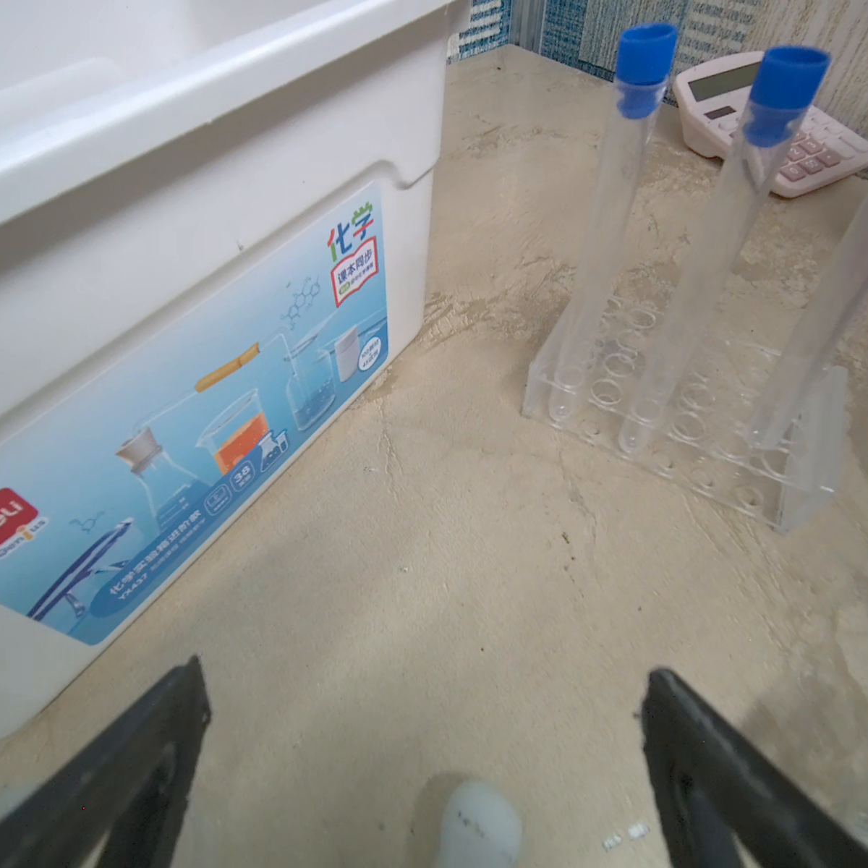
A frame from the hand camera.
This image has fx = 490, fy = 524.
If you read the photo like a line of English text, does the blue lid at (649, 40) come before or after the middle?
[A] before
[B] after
[B] after

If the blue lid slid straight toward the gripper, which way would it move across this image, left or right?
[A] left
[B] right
[A] left

